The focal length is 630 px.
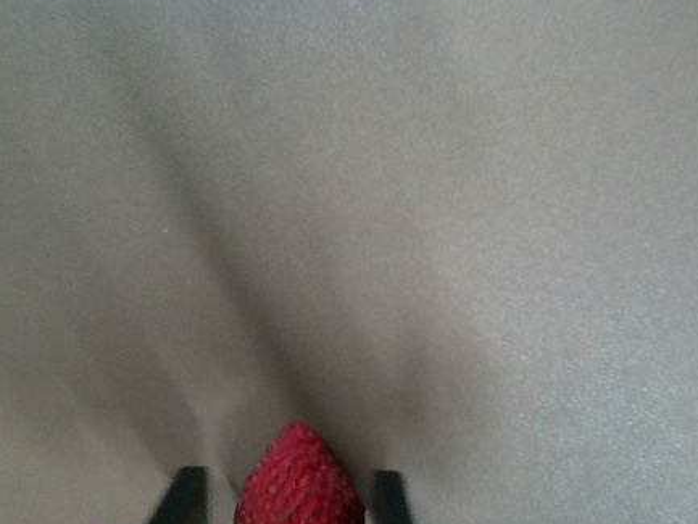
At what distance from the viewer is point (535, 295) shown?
147 mm

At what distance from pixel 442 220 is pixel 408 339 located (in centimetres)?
3.0

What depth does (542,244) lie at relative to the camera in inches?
5.74

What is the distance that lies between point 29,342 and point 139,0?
3.55 inches

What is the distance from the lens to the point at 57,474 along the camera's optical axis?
16.3 centimetres

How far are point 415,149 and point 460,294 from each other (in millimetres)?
35

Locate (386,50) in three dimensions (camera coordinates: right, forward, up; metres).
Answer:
(0.008, 0.144, 0.048)

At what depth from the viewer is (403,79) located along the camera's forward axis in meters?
0.145

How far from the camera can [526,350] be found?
0.487 ft

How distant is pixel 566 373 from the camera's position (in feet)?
0.487

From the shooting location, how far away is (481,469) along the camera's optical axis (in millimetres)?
152

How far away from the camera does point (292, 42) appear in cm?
14.6

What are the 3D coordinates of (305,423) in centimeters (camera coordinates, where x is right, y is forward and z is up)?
(-1.1, 15.5, -4.0)

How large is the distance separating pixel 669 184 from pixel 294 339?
0.093m

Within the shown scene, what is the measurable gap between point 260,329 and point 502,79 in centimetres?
8.1

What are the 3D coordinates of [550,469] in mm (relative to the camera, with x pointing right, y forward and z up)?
(49, 151, -51)

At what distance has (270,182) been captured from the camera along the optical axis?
15.0cm

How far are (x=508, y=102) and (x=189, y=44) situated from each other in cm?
7.5
